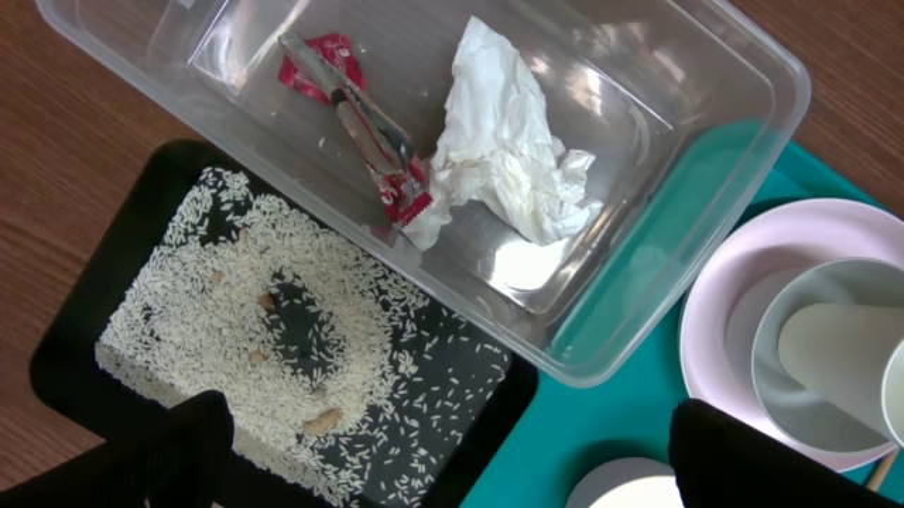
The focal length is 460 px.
Q1. What side-to-side motion aligns the claw with the cup at pixel (839, 339)? (Unit: centimeters)
A1. 22 centimeters right

Q2. How far does the hand need to go straight ahead to be even with the pale pink plate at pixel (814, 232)? (Unit: centimeters)
A2. 22 centimeters

Q3. Estimate the distance from the camera to the cup at pixel (839, 339). (Unit: centimeters)
A3. 26 centimeters

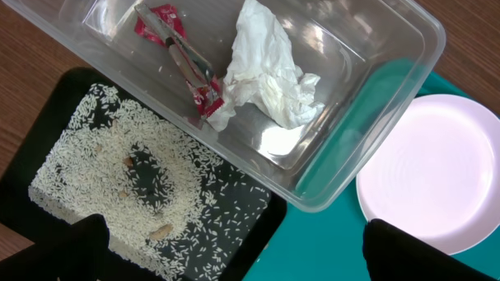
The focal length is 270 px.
Q4. What side-to-side motion aligns the claw with the black tray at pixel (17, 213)? (Unit: centimeters)
A4. 25 centimeters left

Q5. How far does the hand need to go straight ahead to be even with the black tray? (Unit: centimeters)
A5. 16 centimeters

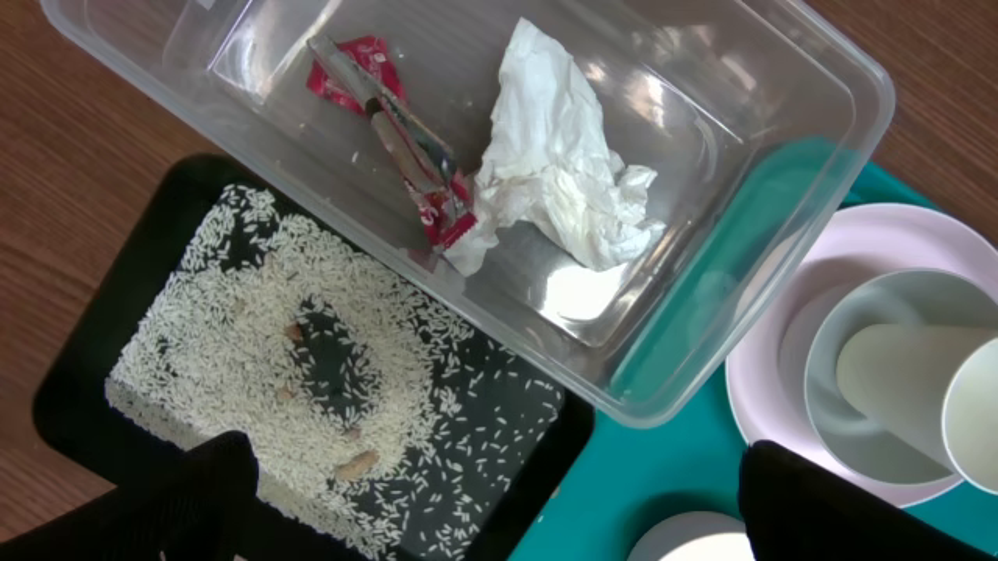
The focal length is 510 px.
Q6. What side-to-side motion aligns the claw with the white napkin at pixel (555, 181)? (Unit: centimeters)
A6. 3 centimeters right

Q7. How far does the hand need to go straight ahead to be even with the black tray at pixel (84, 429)? (Unit: centimeters)
A7. 17 centimeters

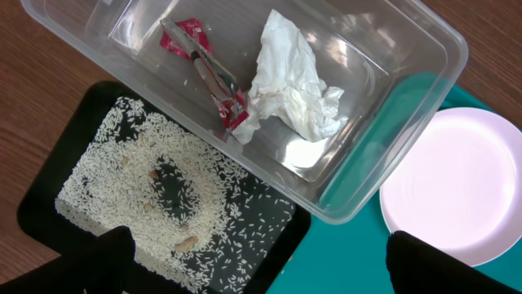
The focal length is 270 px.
Q8. What side-to-side motion aligns the claw with the red printed snack wrapper at pixel (191, 25)? (Unit: centimeters)
A8. 8 centimeters left

Q9. How far does the hand need to go straight ahead to be even with the red printed snack wrapper at pixel (191, 25)? (Unit: centimeters)
A9. 24 centimeters

